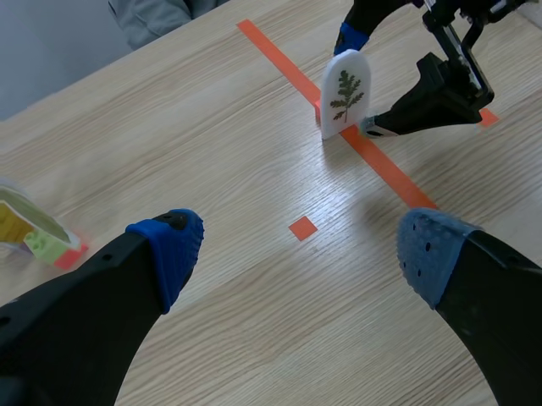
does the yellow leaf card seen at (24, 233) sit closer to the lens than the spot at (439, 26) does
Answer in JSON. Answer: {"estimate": false}
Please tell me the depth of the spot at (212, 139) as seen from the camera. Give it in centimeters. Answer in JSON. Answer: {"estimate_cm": 38.4}
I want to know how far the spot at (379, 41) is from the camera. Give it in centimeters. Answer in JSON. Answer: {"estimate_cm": 39.7}
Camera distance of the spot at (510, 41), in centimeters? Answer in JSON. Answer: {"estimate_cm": 35.8}
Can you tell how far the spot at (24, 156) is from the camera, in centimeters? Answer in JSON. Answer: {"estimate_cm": 43.9}
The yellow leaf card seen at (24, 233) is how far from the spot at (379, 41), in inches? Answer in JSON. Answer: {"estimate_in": 17.4}
